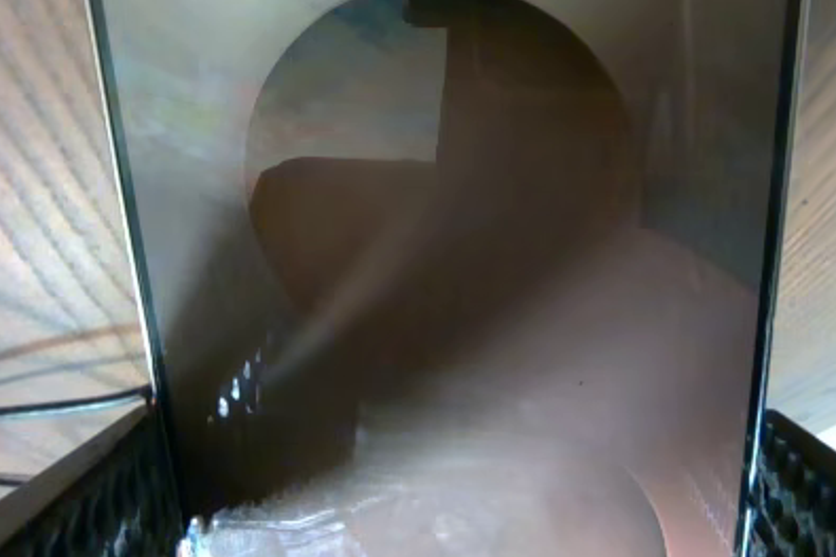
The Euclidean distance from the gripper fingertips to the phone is 0.057 m.
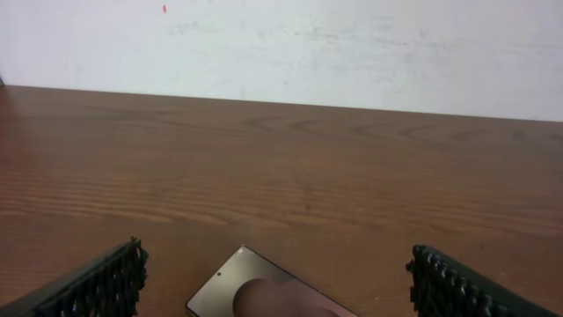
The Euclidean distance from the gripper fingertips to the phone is 0.175 m.
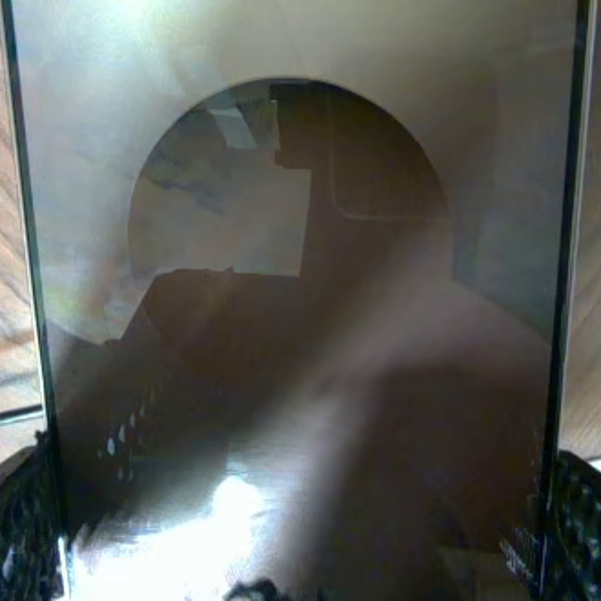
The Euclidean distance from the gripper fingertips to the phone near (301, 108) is 0.058 m.
